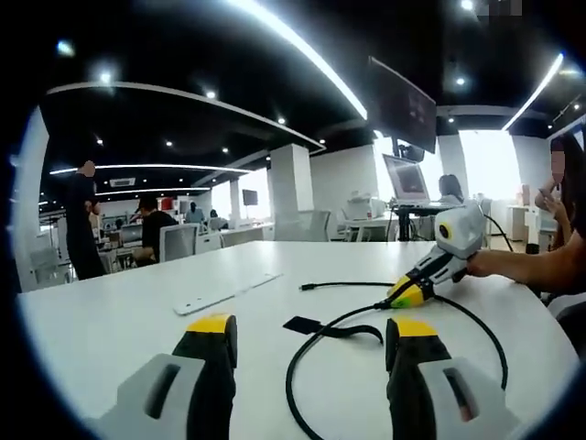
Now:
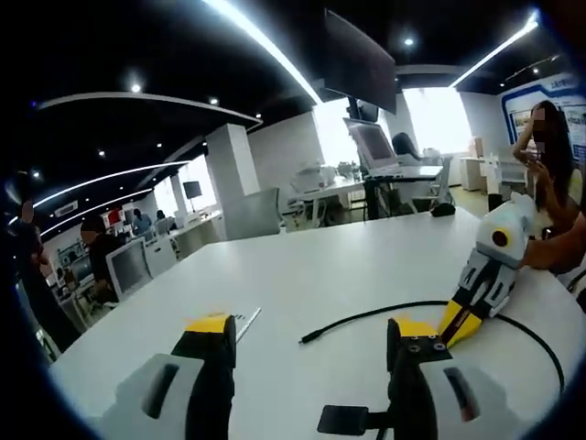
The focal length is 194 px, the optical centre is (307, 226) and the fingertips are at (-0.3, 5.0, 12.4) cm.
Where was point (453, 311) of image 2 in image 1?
[402, 282]
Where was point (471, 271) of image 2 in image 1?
[427, 259]
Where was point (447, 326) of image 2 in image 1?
[396, 292]
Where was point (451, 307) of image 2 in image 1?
[402, 280]
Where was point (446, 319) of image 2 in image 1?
[397, 287]
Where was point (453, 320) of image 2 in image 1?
[401, 288]
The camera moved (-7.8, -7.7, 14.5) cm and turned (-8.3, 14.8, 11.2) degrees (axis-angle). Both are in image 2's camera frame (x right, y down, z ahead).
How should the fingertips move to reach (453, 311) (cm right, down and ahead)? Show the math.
In image 1: (402, 282)
Lens distortion: too large to triangulate
Depth ≈ 16.2 cm
Right of the camera ≈ 17.0 cm
Down from the camera ≈ 9.9 cm
Offset = (right, down, depth) - fingertips = (17.0, 9.9, 16.2) - (-0.3, 5.0, 12.4) = (17.3, 4.9, 3.8) cm
Between the fingers? no
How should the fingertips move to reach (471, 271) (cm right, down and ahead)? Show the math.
In image 1: (427, 259)
Lens distortion: too large to triangulate
Depth ≈ 17.6 cm
Right of the camera ≈ 20.8 cm
Down from the camera ≈ 5.8 cm
Offset = (right, down, depth) - fingertips = (20.8, 5.8, 17.6) - (-0.3, 5.0, 12.4) = (21.1, 0.8, 5.2) cm
Between the fingers? no
